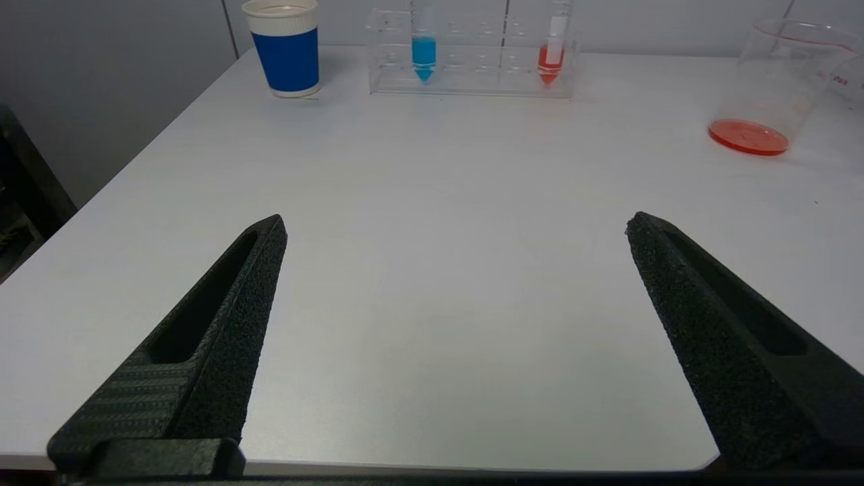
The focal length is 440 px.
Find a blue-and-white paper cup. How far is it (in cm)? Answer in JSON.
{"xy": [292, 69], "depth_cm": 48.3}
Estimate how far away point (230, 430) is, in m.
0.082
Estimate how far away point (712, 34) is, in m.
0.631
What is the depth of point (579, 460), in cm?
20.6
